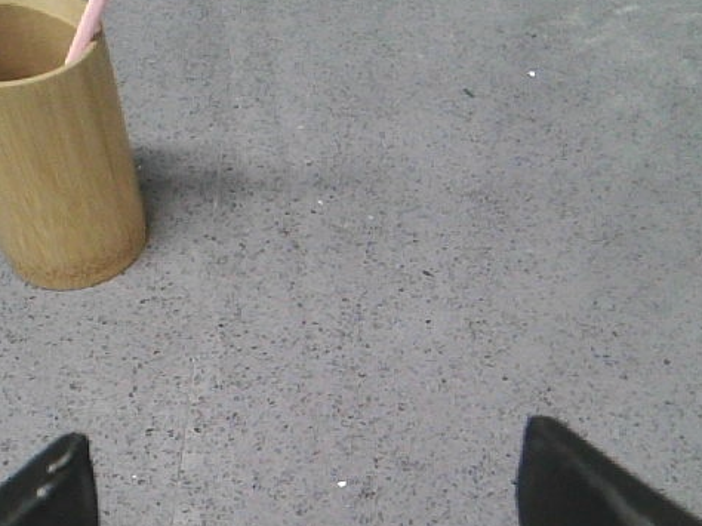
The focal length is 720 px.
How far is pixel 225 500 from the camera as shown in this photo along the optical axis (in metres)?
0.30

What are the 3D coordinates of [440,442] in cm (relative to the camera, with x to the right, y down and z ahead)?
(4.0, 8.1, 32.8)

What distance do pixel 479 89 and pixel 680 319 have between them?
0.710 ft

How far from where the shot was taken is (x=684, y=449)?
332mm

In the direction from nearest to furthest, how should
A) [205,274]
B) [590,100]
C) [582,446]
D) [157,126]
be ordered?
[582,446] → [205,274] → [157,126] → [590,100]

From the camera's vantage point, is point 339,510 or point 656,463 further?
point 656,463

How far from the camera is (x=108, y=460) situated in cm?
31.4

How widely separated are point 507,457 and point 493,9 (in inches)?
15.50

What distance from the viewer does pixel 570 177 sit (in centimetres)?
45.6

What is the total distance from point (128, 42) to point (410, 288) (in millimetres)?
308

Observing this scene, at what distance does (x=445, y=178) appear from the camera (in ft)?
1.48

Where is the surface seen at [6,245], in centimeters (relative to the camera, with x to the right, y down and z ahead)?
(-17.4, -0.9, 36.0)

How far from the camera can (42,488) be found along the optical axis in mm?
91

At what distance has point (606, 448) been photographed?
0.33 metres

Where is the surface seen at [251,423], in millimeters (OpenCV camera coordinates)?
(-46, 74, 330)

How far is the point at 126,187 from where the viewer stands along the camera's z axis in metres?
0.36

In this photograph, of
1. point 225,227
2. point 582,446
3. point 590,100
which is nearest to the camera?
point 582,446

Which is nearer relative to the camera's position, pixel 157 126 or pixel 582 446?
pixel 582 446

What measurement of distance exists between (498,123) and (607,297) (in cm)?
15.4

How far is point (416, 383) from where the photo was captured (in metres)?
0.35

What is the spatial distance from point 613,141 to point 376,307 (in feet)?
0.69

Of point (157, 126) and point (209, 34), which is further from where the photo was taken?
point (209, 34)

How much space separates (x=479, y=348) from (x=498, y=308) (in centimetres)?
2.9
